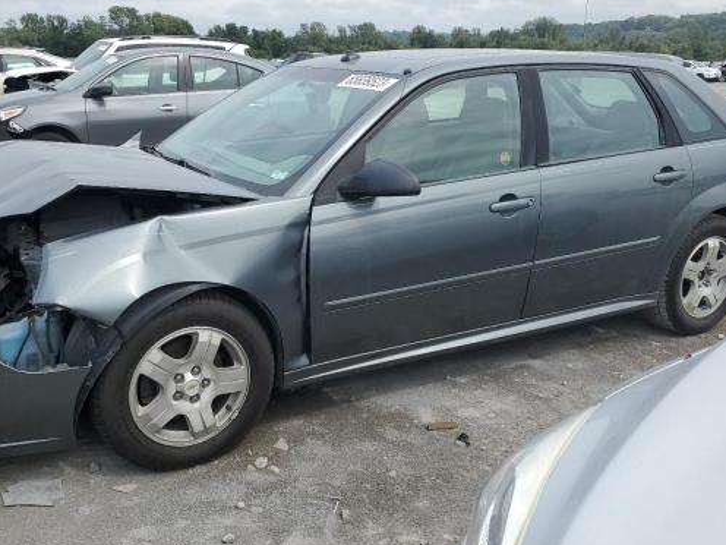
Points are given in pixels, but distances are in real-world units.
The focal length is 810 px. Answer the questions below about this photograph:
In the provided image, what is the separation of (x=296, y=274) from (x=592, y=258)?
1.65 metres

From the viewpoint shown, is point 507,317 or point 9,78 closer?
point 507,317

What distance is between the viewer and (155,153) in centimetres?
411

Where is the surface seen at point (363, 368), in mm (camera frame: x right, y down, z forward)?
(3, 421, 3540)

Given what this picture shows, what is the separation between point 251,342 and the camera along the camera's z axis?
3172 millimetres

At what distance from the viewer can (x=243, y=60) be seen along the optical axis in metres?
9.62

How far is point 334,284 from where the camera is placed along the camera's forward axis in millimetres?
3341

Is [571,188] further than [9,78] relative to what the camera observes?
No

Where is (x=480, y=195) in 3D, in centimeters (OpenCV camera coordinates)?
(53, -35, 369)

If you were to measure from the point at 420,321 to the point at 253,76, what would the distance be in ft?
21.9

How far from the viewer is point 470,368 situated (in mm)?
4185

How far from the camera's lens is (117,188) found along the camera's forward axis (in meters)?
3.00

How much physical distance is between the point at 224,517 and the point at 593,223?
231cm

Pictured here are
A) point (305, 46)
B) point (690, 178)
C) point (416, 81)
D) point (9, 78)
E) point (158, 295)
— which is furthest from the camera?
point (305, 46)

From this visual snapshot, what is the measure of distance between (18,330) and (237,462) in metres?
0.99

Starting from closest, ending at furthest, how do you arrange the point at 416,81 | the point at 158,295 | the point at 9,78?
the point at 158,295 → the point at 416,81 → the point at 9,78

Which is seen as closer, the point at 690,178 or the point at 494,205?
the point at 494,205

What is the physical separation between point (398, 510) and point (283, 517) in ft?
1.39

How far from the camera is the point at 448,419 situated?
3643mm

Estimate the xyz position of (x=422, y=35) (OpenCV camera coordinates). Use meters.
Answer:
(3.14, -12.57, 43.23)

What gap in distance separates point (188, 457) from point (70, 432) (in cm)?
46

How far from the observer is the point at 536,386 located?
402 cm

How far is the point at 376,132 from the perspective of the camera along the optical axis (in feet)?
11.5
